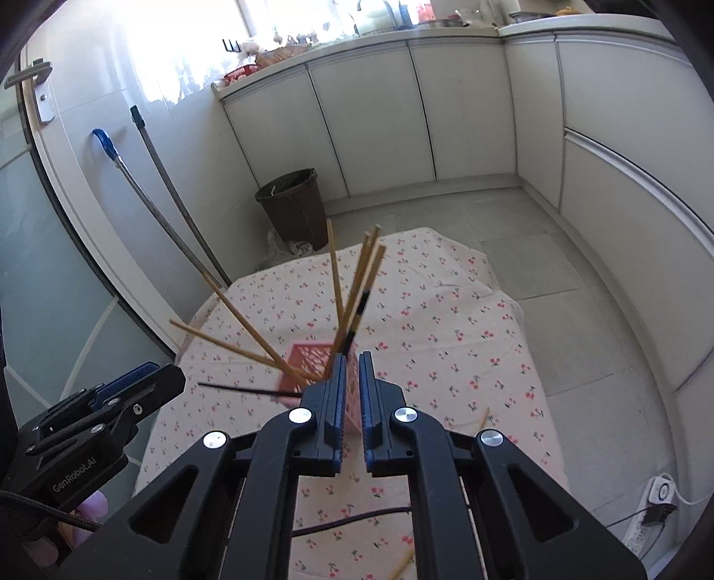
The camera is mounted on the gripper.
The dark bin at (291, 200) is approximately 0.220 m in width.
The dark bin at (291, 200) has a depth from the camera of 0.951 m.
